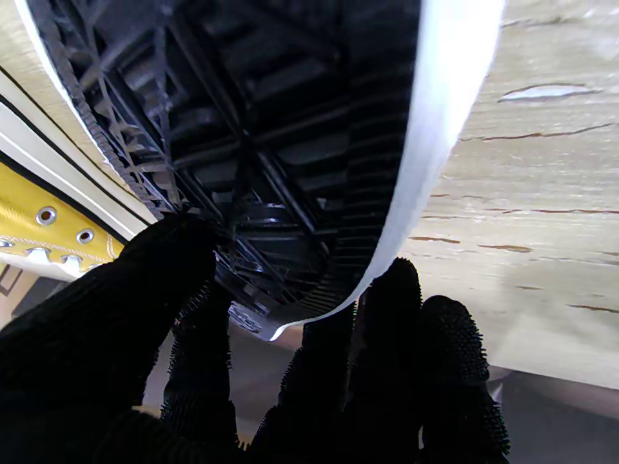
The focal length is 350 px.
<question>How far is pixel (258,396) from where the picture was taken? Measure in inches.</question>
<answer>The camera is 19 in from pixel (258,396).</answer>
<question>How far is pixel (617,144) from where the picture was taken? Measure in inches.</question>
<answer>Looks like 4 in.</answer>
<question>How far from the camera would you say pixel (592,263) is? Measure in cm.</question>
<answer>The camera is 16 cm from pixel (592,263).</answer>
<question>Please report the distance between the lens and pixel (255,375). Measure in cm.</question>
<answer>About 51 cm from the camera.</answer>
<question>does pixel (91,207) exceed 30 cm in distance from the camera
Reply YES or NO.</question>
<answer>NO</answer>
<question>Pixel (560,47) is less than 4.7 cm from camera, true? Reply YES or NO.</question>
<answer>NO</answer>
